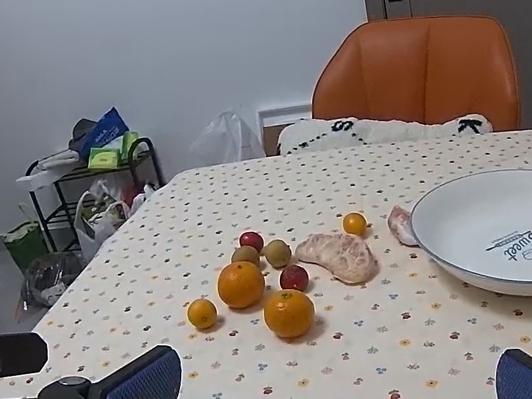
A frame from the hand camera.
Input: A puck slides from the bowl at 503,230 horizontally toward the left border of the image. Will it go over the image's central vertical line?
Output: yes
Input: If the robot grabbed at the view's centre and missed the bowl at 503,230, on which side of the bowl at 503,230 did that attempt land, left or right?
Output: left
